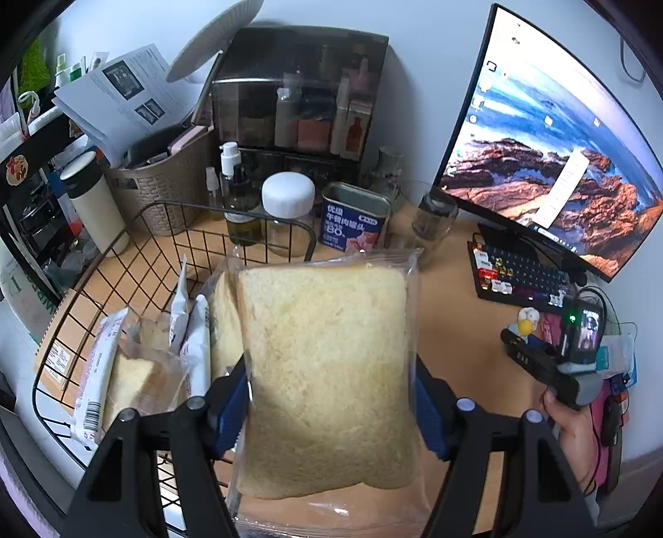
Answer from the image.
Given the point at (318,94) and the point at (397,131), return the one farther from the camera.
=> point at (397,131)
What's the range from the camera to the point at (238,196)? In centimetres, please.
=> 31.4
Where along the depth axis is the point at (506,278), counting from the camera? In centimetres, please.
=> 37.1
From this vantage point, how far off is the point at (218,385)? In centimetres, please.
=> 9.1
